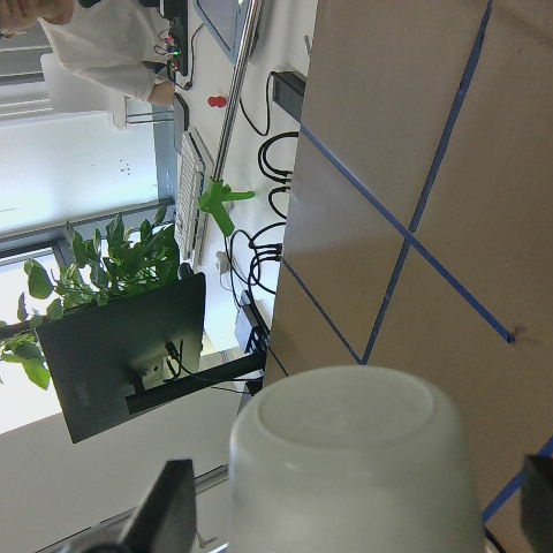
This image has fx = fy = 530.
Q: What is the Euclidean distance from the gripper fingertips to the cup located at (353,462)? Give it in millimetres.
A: 43 mm in a straight line.
